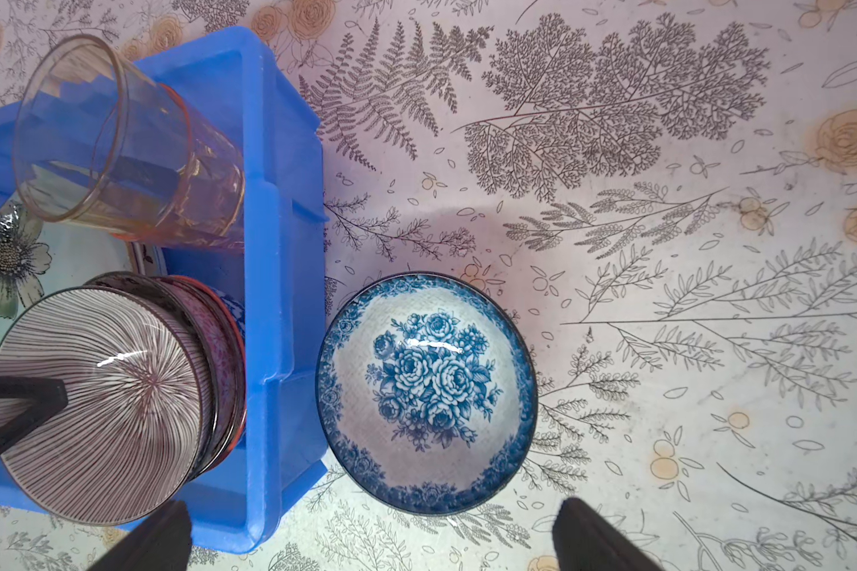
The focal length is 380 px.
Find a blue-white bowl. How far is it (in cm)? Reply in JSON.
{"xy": [426, 391], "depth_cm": 24.6}
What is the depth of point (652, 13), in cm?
22.0
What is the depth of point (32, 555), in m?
0.379
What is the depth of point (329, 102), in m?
0.286
